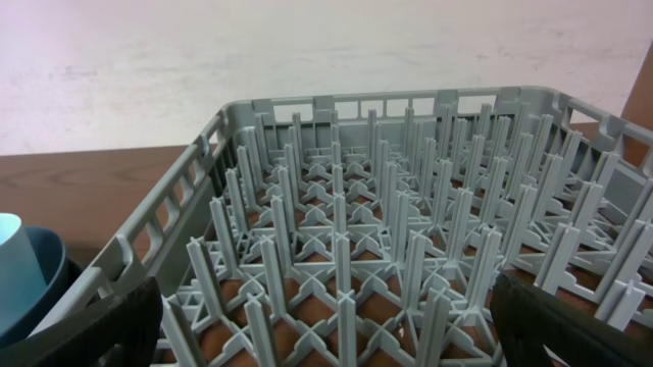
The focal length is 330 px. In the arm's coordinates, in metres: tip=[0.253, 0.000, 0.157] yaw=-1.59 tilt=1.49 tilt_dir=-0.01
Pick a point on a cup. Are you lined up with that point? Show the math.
Cup: at (21, 275)
Where the gripper would land, going straight down: below the image
Offset right in the image ~ -0.266 m
Offset up in the image ~ 0.135 m
Image right, in the arm's axes = (cos(yaw), sin(yaw)) = (cos(-1.59), sin(-1.59)) = (-0.019, -1.000)
Image up, in the arm's axes = (-sin(yaw), cos(yaw)) = (1.000, -0.019)
Move = offset right * image right + offset up * image up = -0.266 * (-0.019, -1.000) + 0.135 * (1.000, -0.019) = (0.140, 0.263) m
Target = tip + move = (0.253, 0.000) + (0.140, 0.263) = (0.393, 0.263) m
Distance to move = sqrt(0.140**2 + 0.263**2) = 0.298 m
Lined up (within 0.02 m)? 0.298 >= 0.02, so no
